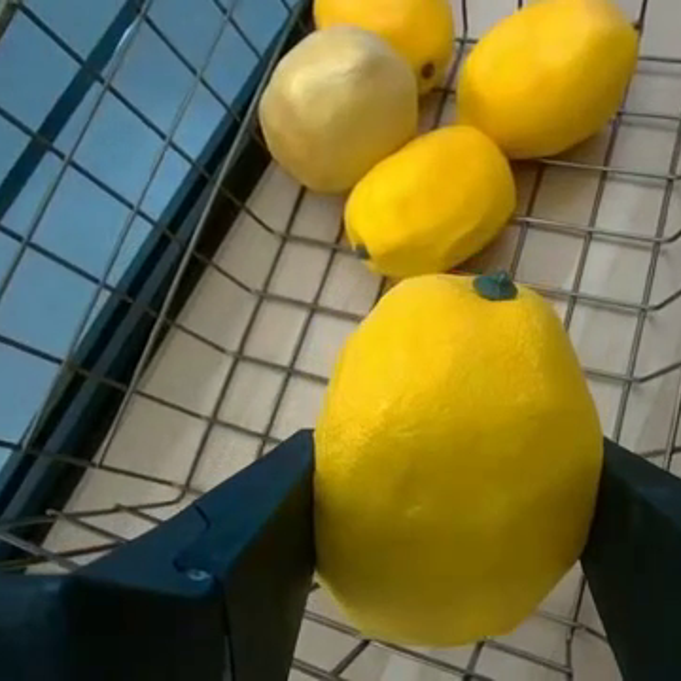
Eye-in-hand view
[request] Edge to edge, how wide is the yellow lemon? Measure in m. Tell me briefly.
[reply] roughly 0.042 meters
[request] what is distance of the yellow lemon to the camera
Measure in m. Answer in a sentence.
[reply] It's 0.082 meters away.
